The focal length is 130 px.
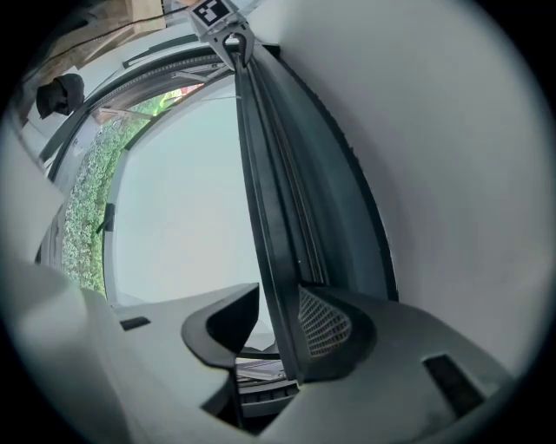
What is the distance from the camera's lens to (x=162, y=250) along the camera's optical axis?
0.27 metres

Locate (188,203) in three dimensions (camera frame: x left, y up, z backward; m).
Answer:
(0.216, 0.038, -0.278)

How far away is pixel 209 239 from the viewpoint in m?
0.25

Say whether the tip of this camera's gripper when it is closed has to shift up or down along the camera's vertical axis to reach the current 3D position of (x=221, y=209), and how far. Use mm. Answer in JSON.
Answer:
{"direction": "up", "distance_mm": 73}

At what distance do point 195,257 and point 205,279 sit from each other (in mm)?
53

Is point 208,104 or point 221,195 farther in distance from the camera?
point 208,104

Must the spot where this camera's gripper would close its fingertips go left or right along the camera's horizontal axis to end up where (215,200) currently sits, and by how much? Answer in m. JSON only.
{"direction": "left", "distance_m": 0.132}

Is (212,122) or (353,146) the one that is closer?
(353,146)

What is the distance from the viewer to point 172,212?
11.12 inches

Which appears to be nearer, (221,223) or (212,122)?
(221,223)

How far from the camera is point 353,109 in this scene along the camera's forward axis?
0.16 m

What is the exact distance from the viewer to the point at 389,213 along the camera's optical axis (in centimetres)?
15.2

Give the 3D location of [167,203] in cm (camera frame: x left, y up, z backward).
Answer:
(30.3, 4.2, -29.2)

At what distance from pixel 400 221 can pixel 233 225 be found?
10.76 inches

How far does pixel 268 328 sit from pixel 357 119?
38.8cm

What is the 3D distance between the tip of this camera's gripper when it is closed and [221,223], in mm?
189

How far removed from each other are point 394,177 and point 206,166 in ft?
1.23

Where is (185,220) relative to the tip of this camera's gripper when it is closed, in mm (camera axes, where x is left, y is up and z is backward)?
(213, 49, -164)

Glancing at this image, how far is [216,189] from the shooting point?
27.2 cm

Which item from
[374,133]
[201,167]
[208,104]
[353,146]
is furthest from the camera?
[208,104]

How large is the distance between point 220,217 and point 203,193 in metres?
0.08

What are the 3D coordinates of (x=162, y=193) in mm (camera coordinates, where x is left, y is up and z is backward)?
(334, 73, -302)

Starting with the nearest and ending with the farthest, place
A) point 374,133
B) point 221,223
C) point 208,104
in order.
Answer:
point 374,133, point 221,223, point 208,104

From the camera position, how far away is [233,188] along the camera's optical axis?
26.6 cm

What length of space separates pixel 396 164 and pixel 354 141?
0.274 feet

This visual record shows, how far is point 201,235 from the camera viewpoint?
25.6cm

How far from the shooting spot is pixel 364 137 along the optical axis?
0.16 metres
